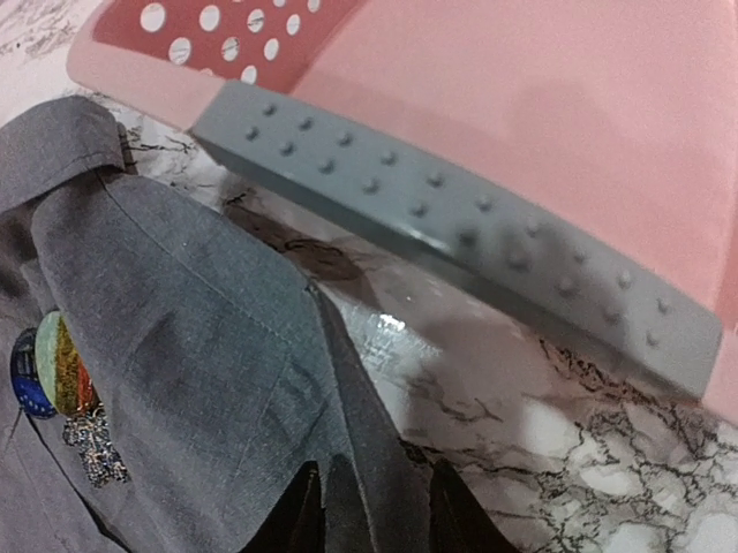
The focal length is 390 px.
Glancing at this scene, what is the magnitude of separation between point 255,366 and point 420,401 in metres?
0.052

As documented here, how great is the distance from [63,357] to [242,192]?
99mm

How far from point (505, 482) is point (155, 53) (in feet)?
0.552

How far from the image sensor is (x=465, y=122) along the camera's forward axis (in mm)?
135

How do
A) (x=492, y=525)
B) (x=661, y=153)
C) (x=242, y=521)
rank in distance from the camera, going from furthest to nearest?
(x=661, y=153), (x=242, y=521), (x=492, y=525)

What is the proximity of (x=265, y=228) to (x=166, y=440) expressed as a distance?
0.266 ft

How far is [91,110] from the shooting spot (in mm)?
134

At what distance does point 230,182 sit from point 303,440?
10.1cm

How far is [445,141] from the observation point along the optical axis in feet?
0.442

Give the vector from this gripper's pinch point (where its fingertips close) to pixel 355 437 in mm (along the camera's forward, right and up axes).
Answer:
(8, -5, 8)

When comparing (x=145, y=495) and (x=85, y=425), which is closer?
(x=145, y=495)

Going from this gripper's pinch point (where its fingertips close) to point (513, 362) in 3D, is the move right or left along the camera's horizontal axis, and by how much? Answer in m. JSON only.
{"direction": "right", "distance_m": 0.044}

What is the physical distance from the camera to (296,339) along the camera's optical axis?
113 mm

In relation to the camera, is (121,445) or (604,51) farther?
(604,51)

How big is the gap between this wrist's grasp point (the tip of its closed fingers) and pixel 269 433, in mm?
34

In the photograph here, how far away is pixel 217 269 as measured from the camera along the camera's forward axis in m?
0.120

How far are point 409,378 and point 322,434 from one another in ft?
0.108

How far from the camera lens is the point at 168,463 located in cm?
10.2

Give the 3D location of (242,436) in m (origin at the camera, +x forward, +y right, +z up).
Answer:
(0.105, -0.038, -0.047)

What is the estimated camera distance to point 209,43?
10.4 cm

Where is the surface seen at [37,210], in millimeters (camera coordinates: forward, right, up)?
(113, -130, 25)

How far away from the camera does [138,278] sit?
4.57 inches

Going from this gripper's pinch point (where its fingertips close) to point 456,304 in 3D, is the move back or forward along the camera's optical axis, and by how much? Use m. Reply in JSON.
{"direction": "forward", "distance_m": 0.031}

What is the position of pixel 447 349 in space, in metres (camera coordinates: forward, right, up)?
(0.121, 0.024, -0.024)

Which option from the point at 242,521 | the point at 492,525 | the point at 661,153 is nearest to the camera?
the point at 492,525

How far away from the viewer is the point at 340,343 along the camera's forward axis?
0.115 meters
